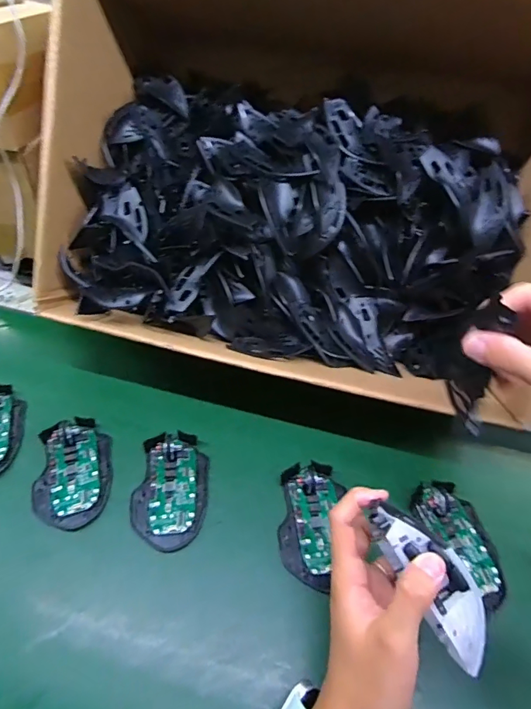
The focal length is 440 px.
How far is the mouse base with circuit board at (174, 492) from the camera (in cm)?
44.7
